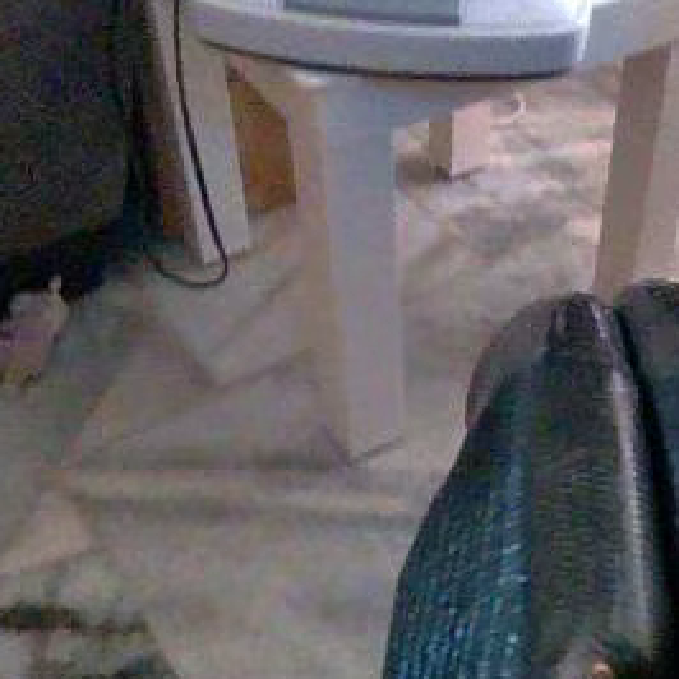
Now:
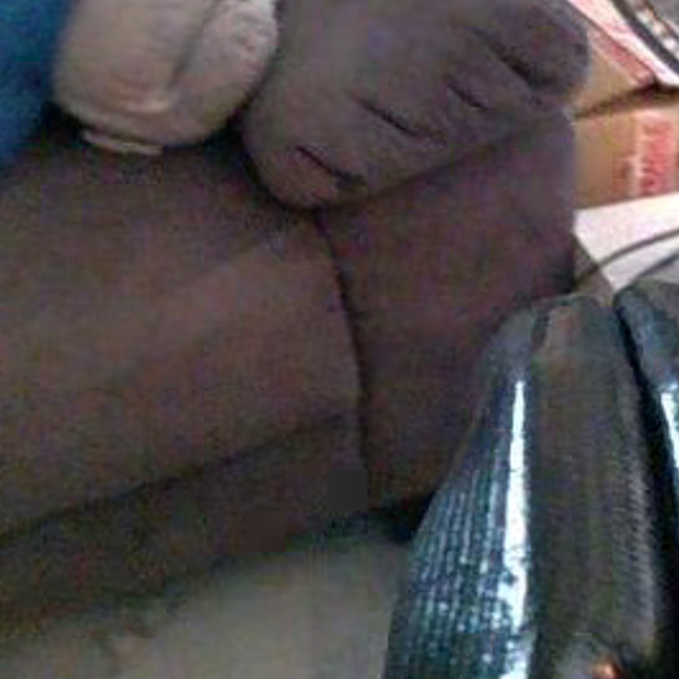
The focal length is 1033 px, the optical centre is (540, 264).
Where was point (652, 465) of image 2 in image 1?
on the gripper
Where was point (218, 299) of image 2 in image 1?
out of view
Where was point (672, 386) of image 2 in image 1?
on the gripper
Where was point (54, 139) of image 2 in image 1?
out of view
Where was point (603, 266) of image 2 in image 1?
out of view
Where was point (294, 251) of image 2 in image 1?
out of view
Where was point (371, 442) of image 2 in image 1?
out of view
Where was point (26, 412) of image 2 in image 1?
out of view
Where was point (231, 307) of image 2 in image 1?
out of view
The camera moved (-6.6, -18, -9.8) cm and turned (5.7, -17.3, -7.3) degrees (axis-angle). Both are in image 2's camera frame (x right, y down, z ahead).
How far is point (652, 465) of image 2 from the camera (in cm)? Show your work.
Same point in image 1: it moves with the camera, so can't triangulate
Depth by eye: about 7.2 cm
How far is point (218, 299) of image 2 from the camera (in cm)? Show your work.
Same point in image 1: out of view, so can't triangulate
Depth by eye: about 78.8 cm
